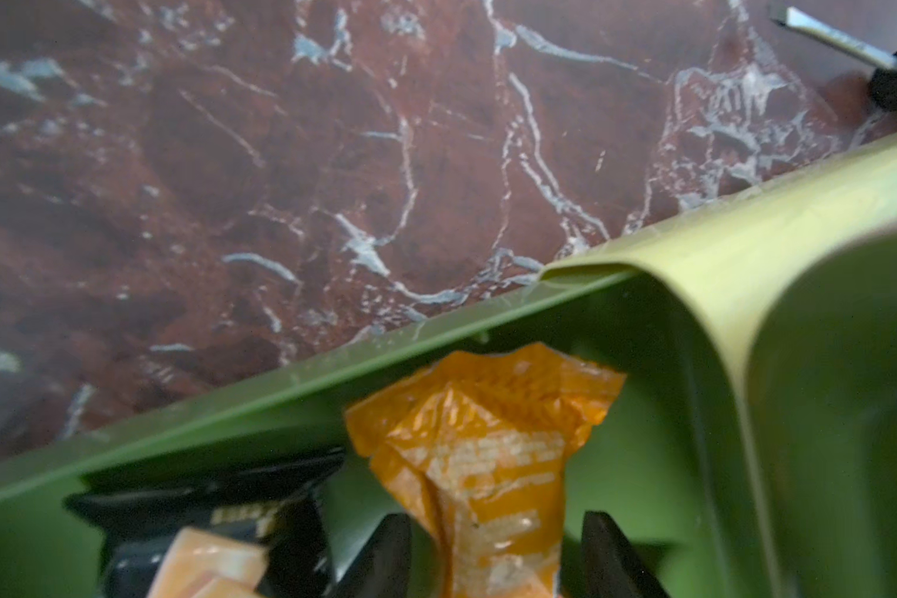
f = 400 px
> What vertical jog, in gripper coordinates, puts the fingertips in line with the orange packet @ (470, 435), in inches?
You'd move 0.9 in up.
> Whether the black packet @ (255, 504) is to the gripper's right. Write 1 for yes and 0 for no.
0
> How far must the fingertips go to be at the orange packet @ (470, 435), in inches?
1.0 in, roughly.
